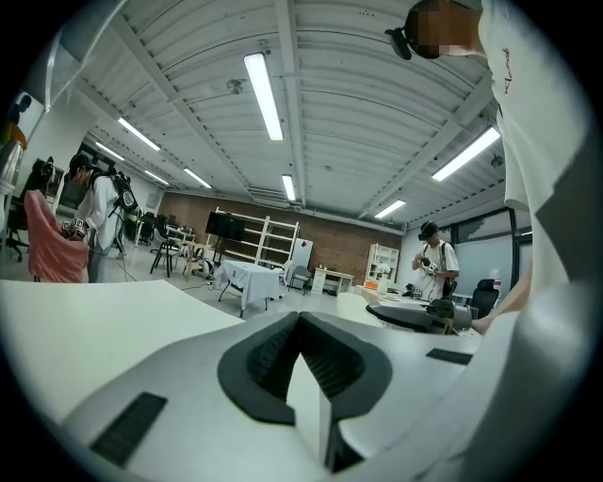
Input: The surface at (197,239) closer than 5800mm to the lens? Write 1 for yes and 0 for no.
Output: 1
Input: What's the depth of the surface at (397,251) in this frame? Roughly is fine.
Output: It's 417cm away.
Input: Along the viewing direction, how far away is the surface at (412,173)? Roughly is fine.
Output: Close to 188cm.
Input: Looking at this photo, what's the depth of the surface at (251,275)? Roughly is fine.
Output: 166cm, roughly.
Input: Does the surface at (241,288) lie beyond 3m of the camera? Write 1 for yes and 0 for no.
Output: 0
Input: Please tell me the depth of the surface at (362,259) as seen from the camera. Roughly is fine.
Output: About 429cm.
